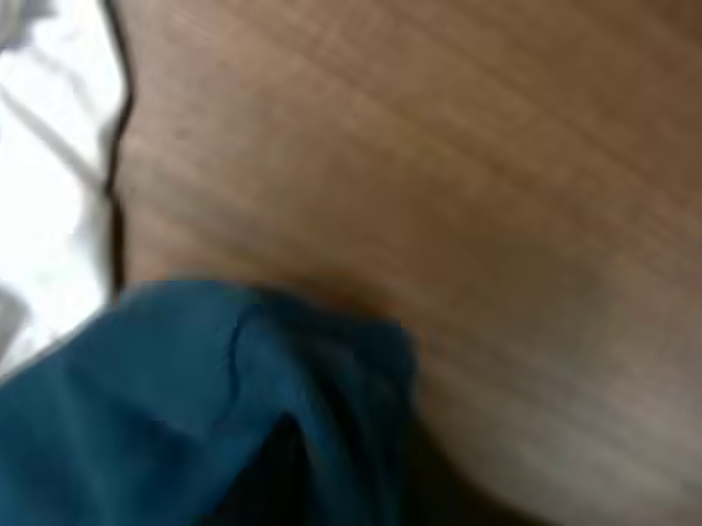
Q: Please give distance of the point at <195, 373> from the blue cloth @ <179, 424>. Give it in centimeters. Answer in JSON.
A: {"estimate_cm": 1.7}
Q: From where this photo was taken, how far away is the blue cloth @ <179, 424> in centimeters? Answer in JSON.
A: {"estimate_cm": 14.6}
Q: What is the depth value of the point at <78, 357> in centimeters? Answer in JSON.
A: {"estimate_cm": 14.7}
